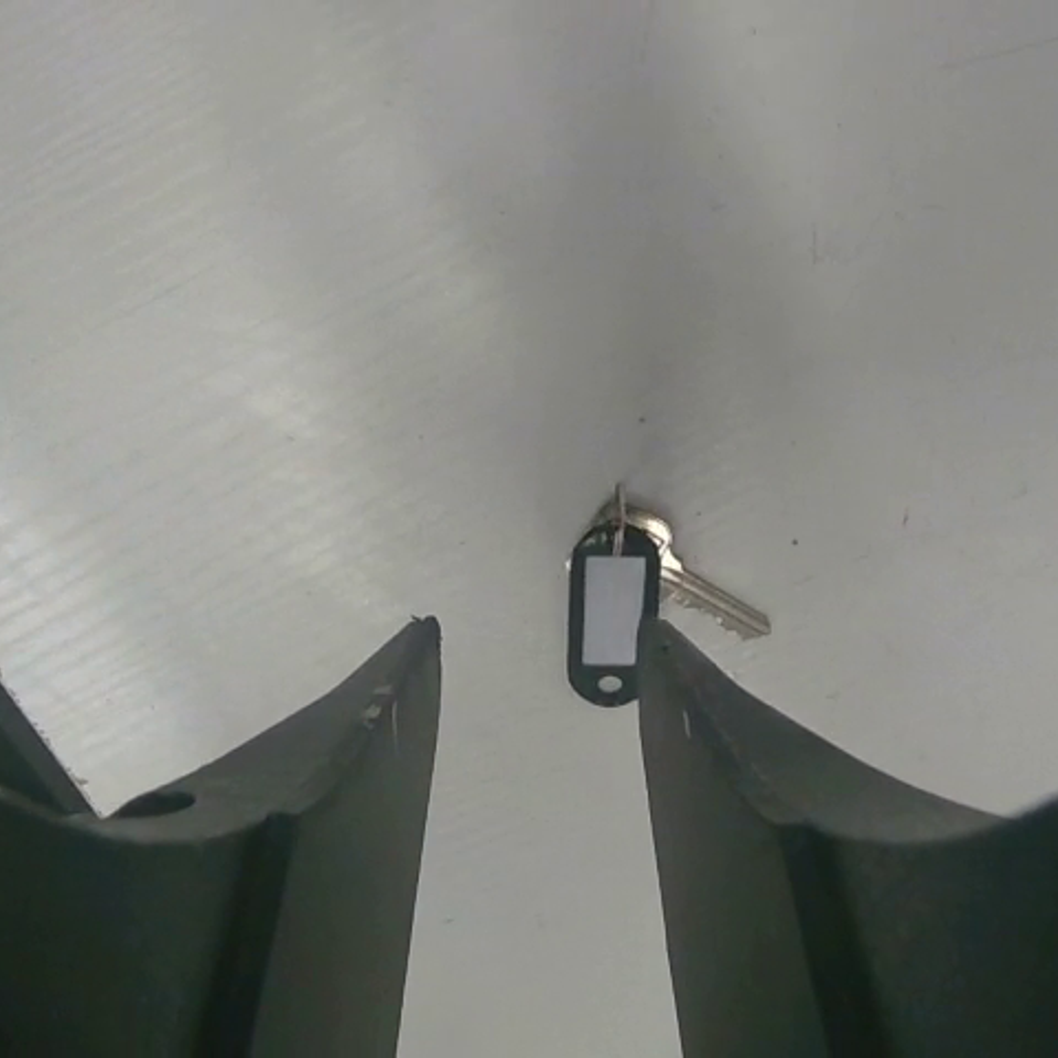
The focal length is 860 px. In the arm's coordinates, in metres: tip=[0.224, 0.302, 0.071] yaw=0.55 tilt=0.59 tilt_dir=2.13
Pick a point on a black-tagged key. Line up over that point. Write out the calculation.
Black-tagged key: at (613, 585)
Going straight down, the gripper lands at: (541, 541)
Error right in the image ≈ 0.017 m
Error up in the image ≈ -0.010 m
Image right, in the arm's axes = (cos(yaw), sin(yaw)) = (cos(0.55), sin(0.55)) = (0.853, 0.523)
Image up, in the arm's axes = (-sin(yaw), cos(yaw)) = (-0.523, 0.853)
Move = error right × image right + error up × image up = 0.017 × (0.853, 0.523) + (-0.010) × (-0.523, 0.853) = (0.020, 0.000) m
Target = tip + move = (0.224, 0.302) + (0.020, 0.000) = (0.244, 0.302) m
Length of the move = √(0.020² + 0.000²) = 0.02000 m
Lined up before moving (within 0.02 m)? 0.02000 ≥ 0.02, so no
